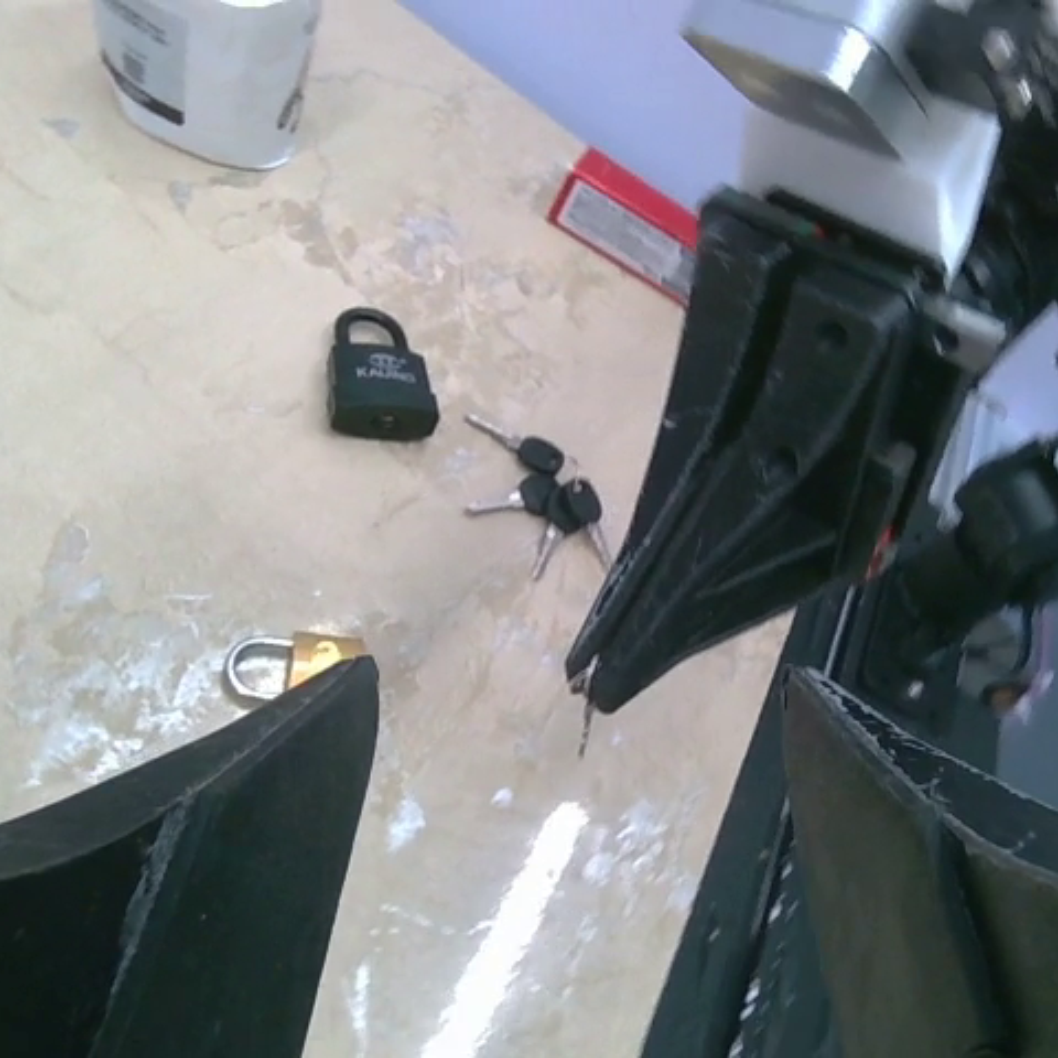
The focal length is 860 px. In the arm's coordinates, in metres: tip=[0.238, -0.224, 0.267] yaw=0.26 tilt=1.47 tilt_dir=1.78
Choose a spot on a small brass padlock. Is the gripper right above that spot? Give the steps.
Small brass padlock: at (311, 651)
Where the gripper would land: (328, 943)
Error right in the image ≈ -0.030 m
Error up in the image ≈ 0.117 m
Image right, in the arm's axes = (cos(yaw), sin(yaw)) = (cos(0.26), sin(0.26)) = (0.966, 0.257)
Image up, in the arm's axes = (-sin(yaw), cos(yaw)) = (-0.257, 0.966)
Move = error right * image right + error up * image up = -0.030 * (0.966, 0.257) + 0.117 * (-0.257, 0.966) = (-0.059, 0.105) m
New position = tip + move = (0.238, -0.224) + (-0.059, 0.105) = (0.179, -0.119) m
Length of the move = sqrt((-0.059)^2 + 0.105^2) = 0.120 m
Lined up (within 0.02 m)? 0.120 >= 0.02, so no
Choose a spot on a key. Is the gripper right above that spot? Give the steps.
Key: at (543, 457)
Where the gripper would land: (328, 943)
Error right in the image ≈ 0.075 m
Error up in the image ≈ 0.272 m
Image right, in the arm's axes = (cos(yaw), sin(yaw)) = (cos(0.26), sin(0.26)) = (0.966, 0.257)
Image up, in the arm's axes = (-sin(yaw), cos(yaw)) = (-0.257, 0.966)
Move = error right * image right + error up * image up = 0.075 * (0.966, 0.257) + 0.272 * (-0.257, 0.966) = (0.003, 0.282) m
New position = tip + move = (0.238, -0.224) + (0.003, 0.282) = (0.241, 0.058) m
Length of the move = sqrt(0.003^2 + 0.282^2) = 0.282 m
Lined up (within 0.02 m)? 0.282 >= 0.02, so no
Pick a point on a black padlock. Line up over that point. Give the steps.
Black padlock: at (380, 386)
Where the gripper would land: (328, 943)
Error right in the image ≈ -0.027 m, after correcting for the viewing angle (in raw pixels, the point is right of the landing spot)
Error up in the image ≈ 0.266 m
Image right, in the arm's axes = (cos(yaw), sin(yaw)) = (cos(0.26), sin(0.26)) = (0.966, 0.257)
Image up, in the arm's axes = (-sin(yaw), cos(yaw)) = (-0.257, 0.966)
Move = error right * image right + error up * image up = -0.027 * (0.966, 0.257) + 0.266 * (-0.257, 0.966) = (-0.094, 0.250) m
New position = tip + move = (0.238, -0.224) + (-0.094, 0.250) = (0.144, 0.026) m
Length of the move = sqrt((-0.094)^2 + 0.250^2) = 0.267 m
Lined up to begin with (within 0.02 m)? 0.267 >= 0.02, so no
